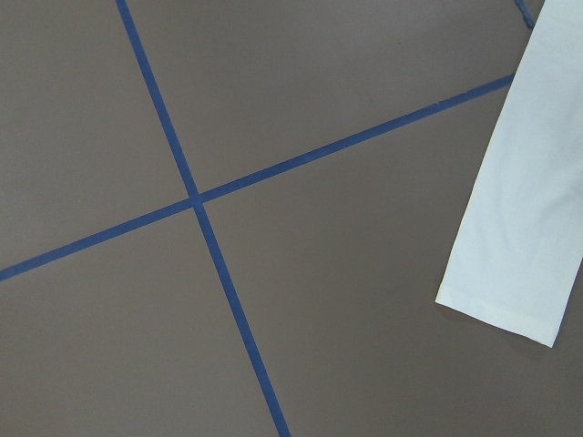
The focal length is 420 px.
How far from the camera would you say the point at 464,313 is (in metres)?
0.414

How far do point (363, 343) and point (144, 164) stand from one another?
0.280m

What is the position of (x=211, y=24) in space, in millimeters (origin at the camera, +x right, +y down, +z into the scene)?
(-85, -209, 449)

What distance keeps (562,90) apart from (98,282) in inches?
20.14

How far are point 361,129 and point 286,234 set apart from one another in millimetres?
134

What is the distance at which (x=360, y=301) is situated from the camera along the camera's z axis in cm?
41.4

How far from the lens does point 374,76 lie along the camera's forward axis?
1.460ft

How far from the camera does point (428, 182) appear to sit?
43.2cm

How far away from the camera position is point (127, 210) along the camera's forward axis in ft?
1.379

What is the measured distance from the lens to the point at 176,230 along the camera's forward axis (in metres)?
0.419

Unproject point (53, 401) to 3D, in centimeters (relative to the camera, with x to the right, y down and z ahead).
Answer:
(-22.3, 17.0, 39.5)

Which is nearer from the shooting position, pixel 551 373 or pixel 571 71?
pixel 551 373

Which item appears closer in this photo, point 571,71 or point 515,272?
point 515,272

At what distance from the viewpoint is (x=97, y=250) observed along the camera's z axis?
0.414m

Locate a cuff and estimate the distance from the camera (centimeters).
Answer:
[506, 292], 41.4 centimeters

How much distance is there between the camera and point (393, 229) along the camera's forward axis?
425 millimetres

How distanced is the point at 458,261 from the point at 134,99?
366 millimetres
